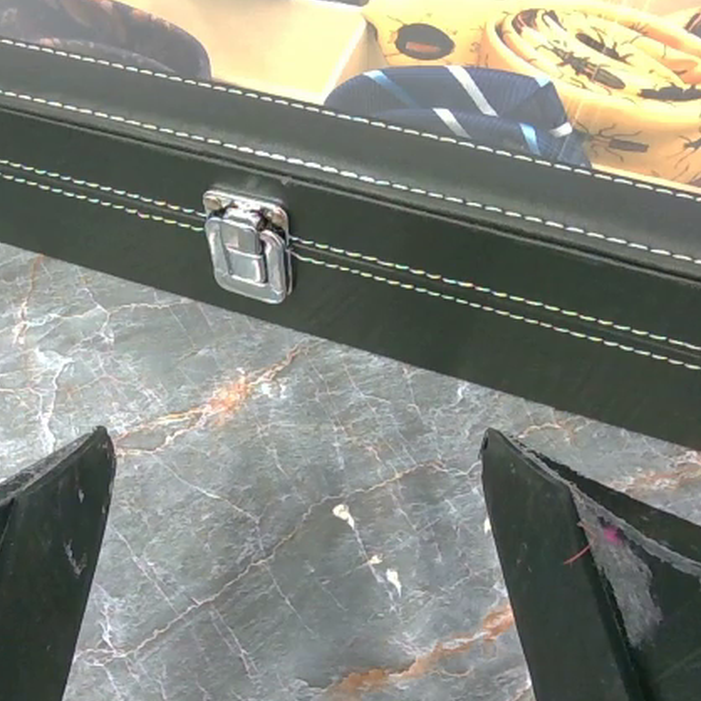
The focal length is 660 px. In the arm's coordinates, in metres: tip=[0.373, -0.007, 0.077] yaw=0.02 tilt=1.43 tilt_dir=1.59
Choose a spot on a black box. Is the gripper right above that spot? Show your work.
Black box: at (326, 274)
Spot straight below the gripper: (301, 537)
Error right in the picture ≈ 0.008 m
Error up in the picture ≈ 0.071 m
Picture right, in the arm's axes = (cos(yaw), sin(yaw)) = (cos(0.02), sin(0.02)) = (1.000, 0.020)
Picture up, in the arm's axes = (-sin(yaw), cos(yaw)) = (-0.020, 1.000)
Move = error right * picture right + error up * picture up = 0.008 * (1.000, 0.020) + 0.071 * (-0.020, 1.000) = (0.007, 0.071) m
Goal = tip + move = (0.373, -0.007) + (0.007, 0.071) = (0.380, 0.064) m
Distance to move = sqrt(0.007^2 + 0.071^2) = 0.071 m
Lined up (within 0.02 m)? 0.071 >= 0.02, so no
